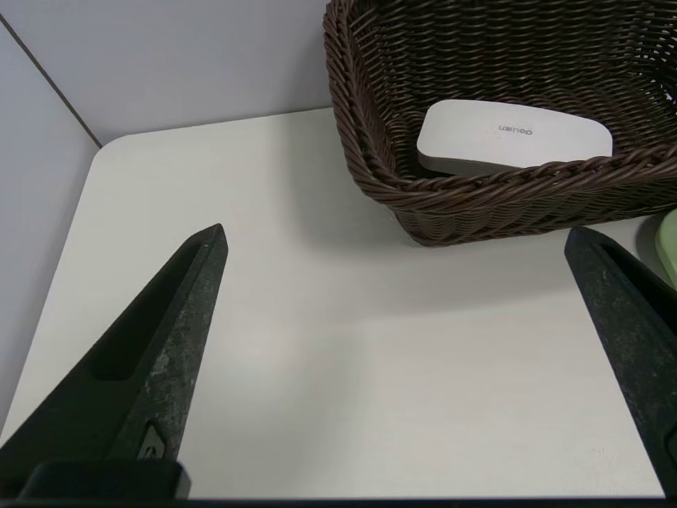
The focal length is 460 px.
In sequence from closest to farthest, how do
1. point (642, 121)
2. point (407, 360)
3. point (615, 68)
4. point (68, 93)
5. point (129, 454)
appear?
point (129, 454)
point (407, 360)
point (642, 121)
point (615, 68)
point (68, 93)

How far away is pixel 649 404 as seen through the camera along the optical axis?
0.276ft

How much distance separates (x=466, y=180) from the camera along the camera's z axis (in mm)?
219

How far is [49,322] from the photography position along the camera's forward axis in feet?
1.07

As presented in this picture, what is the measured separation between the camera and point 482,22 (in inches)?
13.09

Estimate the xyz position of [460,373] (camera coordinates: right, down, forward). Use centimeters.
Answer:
(7.3, 7.1, 26.7)

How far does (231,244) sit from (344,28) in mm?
170

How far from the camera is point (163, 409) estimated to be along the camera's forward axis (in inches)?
3.18

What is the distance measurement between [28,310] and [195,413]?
160 mm

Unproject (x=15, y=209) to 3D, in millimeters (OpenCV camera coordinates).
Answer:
(-233, -32, 335)

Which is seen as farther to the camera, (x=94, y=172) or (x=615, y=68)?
(x=94, y=172)

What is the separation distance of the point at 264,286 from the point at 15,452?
0.839 feet

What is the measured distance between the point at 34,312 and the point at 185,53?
0.23m

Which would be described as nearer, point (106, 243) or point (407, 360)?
point (407, 360)

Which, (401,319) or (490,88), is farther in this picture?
(490,88)

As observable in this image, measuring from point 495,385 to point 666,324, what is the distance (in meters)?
0.19

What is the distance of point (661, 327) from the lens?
0.267ft

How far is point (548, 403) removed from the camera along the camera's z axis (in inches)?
9.88

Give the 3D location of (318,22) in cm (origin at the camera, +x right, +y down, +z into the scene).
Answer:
(-1.5, -18.0, 35.1)

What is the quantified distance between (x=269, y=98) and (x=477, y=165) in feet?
0.67

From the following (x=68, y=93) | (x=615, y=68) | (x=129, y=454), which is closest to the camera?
(x=129, y=454)

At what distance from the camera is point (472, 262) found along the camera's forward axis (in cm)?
30.7

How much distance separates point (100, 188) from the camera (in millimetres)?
396
